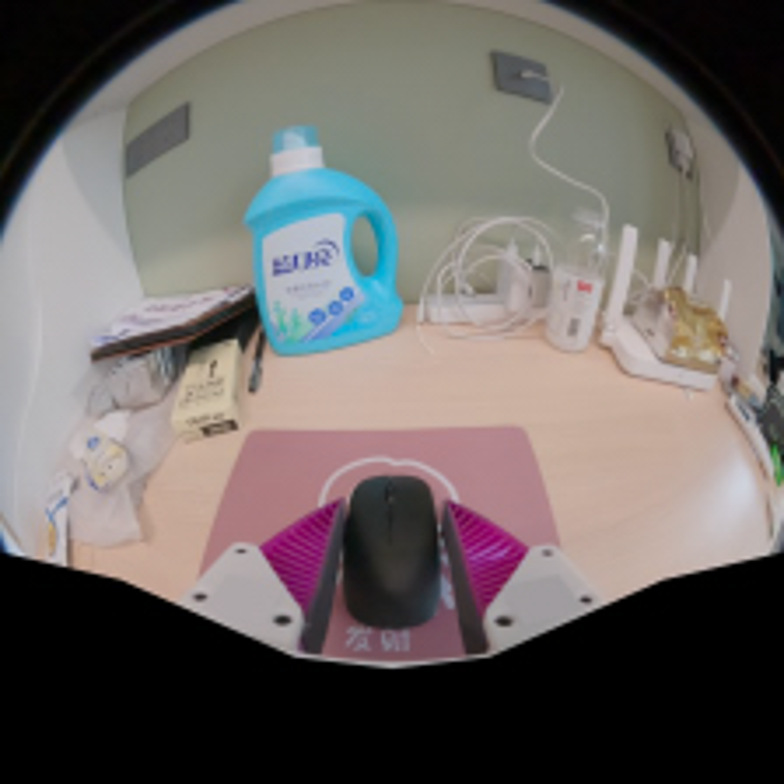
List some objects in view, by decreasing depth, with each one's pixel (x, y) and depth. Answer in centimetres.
1. white coiled cable: [453, 267], 41.8 cm
2. white power strip: [446, 309], 40.1 cm
3. stacked book: [152, 323], 34.3 cm
4. blue detergent bottle: [309, 295], 32.5 cm
5. white wifi router: [621, 337], 31.9 cm
6. clear plastic bottle: [579, 281], 28.6 cm
7. beige small box: [208, 393], 27.6 cm
8. pink mouse pad: [278, 477], 23.4 cm

